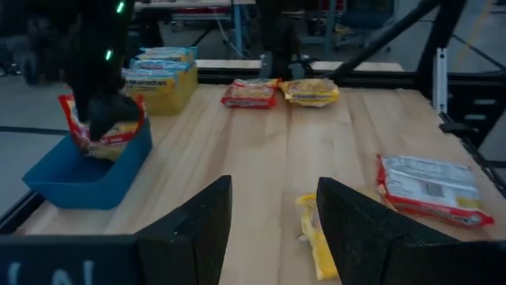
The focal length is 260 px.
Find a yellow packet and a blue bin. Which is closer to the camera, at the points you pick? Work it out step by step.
Yellow packet: pixel (308, 92), depth ~ 59.0 cm
Blue bin: pixel (83, 172), depth ~ 45.7 cm
Compare the depths: 45.7 < 59.0
Closer to the camera: blue bin
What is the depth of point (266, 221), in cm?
37.2
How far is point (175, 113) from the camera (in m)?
0.605
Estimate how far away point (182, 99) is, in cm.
61.8
